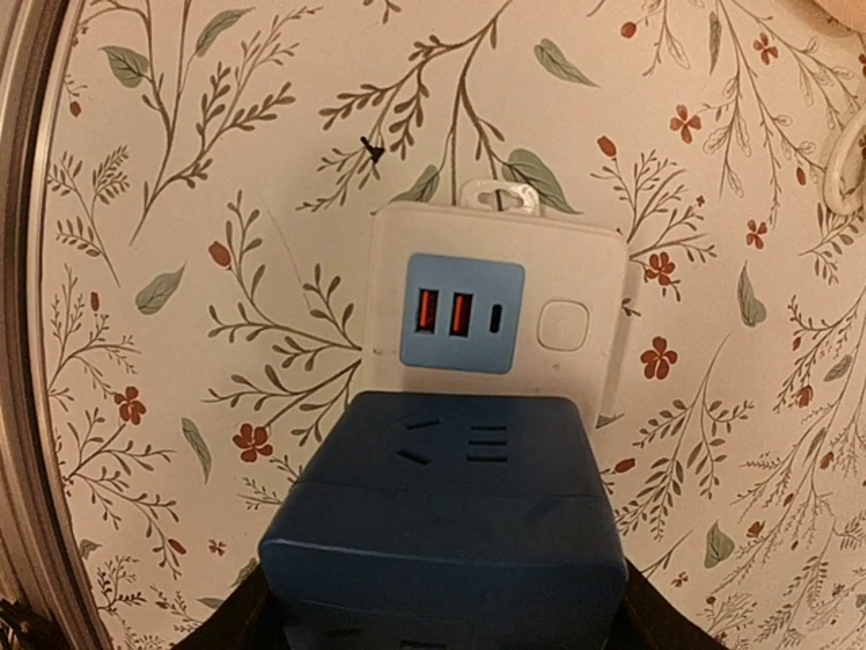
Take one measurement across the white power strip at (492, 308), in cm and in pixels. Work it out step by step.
True size ≈ 7.6 cm
Endpoints: (370, 286), (615, 332)
Apparent size = √((615 − 370)² + (332 − 286)²) = 249 px
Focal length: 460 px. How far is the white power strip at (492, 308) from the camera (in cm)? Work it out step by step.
Depth = focal length × true size ÷ apparent size = 460 × 7.6 ÷ 249 = 14.0 cm
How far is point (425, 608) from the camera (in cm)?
6.2
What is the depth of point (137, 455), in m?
0.181
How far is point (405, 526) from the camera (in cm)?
6.7
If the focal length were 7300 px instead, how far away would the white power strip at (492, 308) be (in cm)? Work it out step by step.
Depth = focal length × true size ÷ apparent size = 7300 × 7.6 ÷ 249 = 222.8 cm
